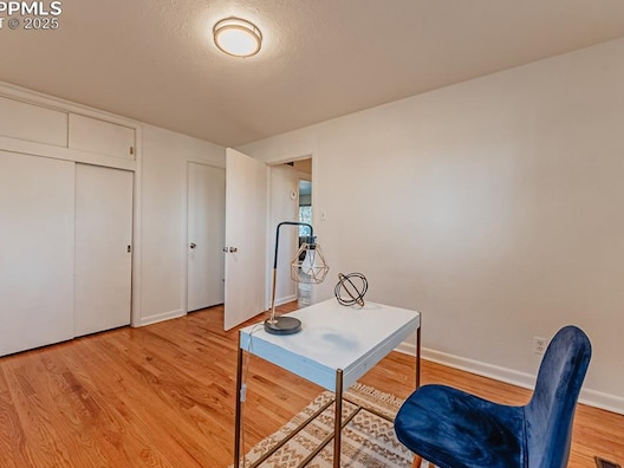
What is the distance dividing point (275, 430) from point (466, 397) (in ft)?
3.34

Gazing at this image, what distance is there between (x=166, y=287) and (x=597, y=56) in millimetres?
4308

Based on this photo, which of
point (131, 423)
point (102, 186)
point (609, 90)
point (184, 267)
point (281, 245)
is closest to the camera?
point (131, 423)

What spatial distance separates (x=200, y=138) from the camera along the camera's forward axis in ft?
12.1

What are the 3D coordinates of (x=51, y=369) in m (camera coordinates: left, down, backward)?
(2.09, 1.08, -2.06)

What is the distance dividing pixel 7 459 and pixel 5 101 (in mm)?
2702

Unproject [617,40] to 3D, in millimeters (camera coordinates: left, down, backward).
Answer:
(-1884, -1199, -1927)

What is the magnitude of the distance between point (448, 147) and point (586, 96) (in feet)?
2.69

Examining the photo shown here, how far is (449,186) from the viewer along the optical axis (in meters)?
2.43

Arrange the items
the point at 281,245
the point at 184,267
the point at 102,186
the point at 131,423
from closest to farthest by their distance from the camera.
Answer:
the point at 131,423 → the point at 102,186 → the point at 184,267 → the point at 281,245

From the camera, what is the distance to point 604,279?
1938 mm

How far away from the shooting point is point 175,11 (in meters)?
1.55

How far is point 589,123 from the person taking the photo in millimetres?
1986

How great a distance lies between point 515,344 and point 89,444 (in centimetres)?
279

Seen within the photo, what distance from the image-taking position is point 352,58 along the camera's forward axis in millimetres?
2045

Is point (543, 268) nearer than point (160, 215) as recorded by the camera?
Yes

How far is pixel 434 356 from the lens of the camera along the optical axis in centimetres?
248

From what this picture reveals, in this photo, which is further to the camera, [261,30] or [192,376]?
[192,376]

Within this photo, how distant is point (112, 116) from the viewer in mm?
2872

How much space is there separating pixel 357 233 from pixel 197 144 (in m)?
2.47

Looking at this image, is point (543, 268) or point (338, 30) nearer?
point (338, 30)

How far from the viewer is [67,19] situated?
157cm

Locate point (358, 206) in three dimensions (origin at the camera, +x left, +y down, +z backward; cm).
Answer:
(-45, -28, -290)
